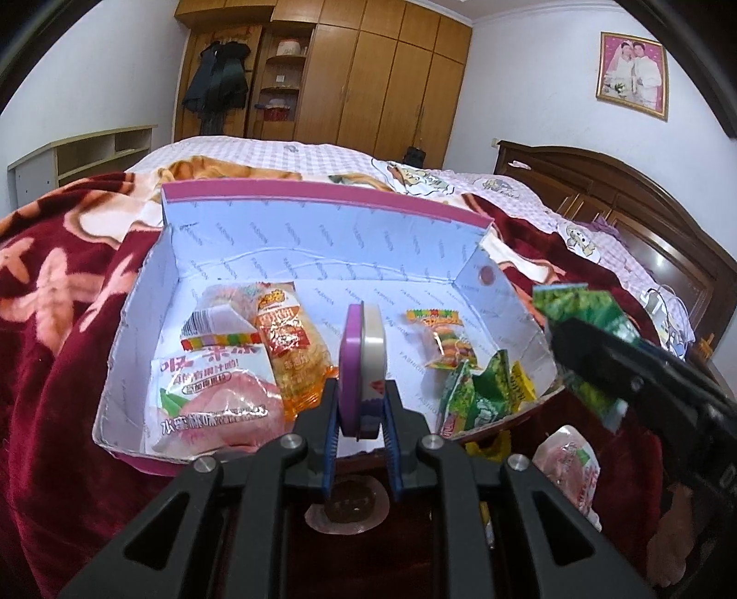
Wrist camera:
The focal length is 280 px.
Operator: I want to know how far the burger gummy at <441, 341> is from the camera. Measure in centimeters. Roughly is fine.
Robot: 20 centimeters.
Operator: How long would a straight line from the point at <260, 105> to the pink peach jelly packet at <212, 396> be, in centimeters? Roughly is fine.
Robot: 321 centimeters
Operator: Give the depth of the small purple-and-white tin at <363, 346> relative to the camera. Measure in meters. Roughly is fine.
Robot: Depth: 0.09 meters.
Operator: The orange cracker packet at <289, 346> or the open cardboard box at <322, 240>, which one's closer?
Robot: Looks like the orange cracker packet.
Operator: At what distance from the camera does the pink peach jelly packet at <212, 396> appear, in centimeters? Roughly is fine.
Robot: 12 centimeters.
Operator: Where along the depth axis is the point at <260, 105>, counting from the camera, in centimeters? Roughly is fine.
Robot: That's 223 centimeters.
